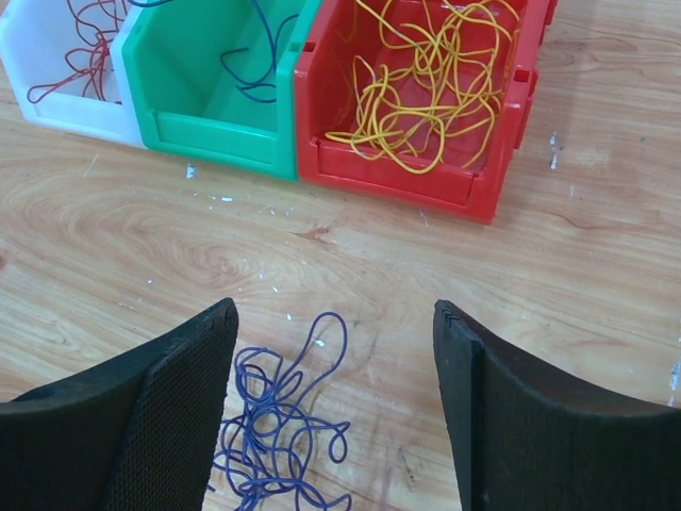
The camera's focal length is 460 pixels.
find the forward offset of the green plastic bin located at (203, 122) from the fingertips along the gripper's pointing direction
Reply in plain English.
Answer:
Around 6.8in to go.
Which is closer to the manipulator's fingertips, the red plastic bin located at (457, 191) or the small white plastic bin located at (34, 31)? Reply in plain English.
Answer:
My pick is the red plastic bin.
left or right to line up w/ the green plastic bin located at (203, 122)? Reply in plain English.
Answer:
Should be left.
